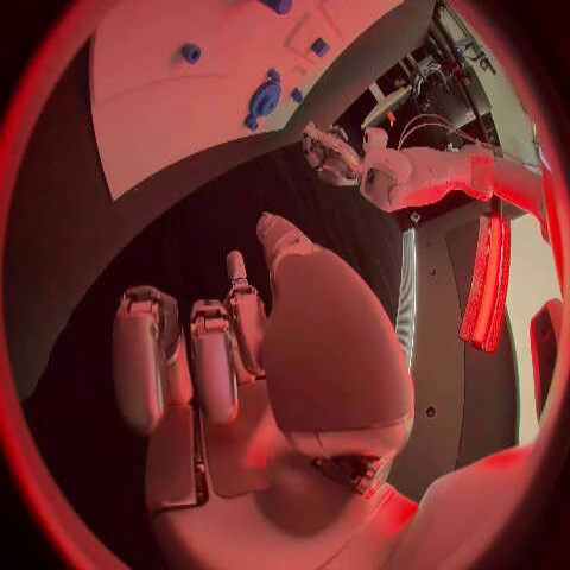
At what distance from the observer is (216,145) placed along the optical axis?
0.765 ft

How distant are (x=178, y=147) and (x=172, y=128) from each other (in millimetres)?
34

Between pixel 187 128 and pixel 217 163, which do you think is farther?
pixel 217 163

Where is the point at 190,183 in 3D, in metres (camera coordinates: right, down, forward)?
(-0.175, -0.159, 0.260)

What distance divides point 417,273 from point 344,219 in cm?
144.4

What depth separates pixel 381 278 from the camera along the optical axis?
1.494m

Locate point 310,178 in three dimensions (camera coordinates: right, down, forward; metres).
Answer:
(0.213, -0.600, 1.025)

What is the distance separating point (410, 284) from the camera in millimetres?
1698

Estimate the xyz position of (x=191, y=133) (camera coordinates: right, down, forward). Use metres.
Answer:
(-0.119, -0.164, 0.160)

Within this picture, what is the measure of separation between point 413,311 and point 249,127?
208.0 centimetres

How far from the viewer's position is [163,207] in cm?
23.8

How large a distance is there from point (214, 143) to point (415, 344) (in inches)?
76.68

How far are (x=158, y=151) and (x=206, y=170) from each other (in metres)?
0.143

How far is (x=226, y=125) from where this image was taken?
19.8 centimetres

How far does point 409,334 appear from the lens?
1.366m

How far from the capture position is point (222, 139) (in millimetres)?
222

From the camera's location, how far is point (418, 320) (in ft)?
4.491

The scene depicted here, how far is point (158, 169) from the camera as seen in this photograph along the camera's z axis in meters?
0.158

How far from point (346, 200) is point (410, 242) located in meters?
1.755

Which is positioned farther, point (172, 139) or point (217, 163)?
point (217, 163)
